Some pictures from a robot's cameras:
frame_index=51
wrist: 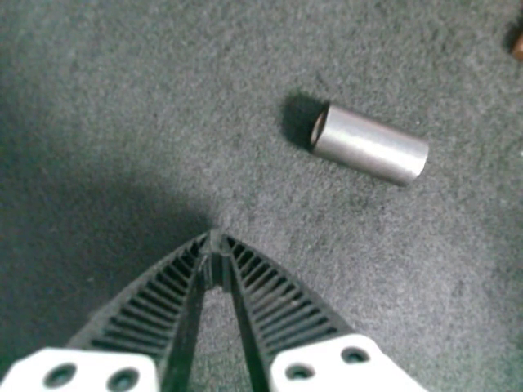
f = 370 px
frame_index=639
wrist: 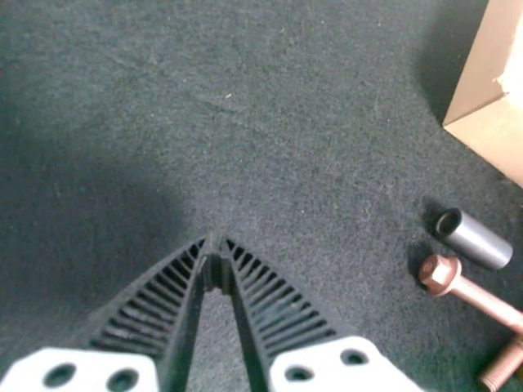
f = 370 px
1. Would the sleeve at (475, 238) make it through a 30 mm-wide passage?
Yes.
